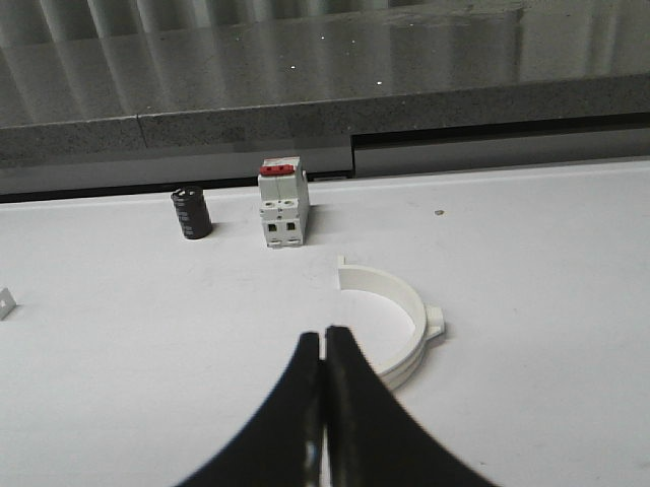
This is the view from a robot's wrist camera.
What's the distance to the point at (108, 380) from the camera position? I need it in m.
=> 0.346 meters
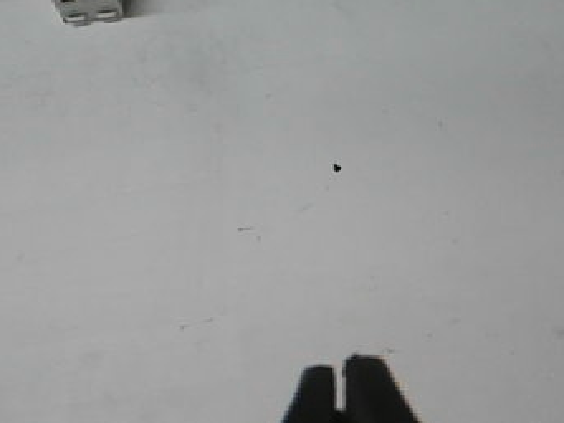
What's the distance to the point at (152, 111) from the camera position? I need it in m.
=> 0.446 meters
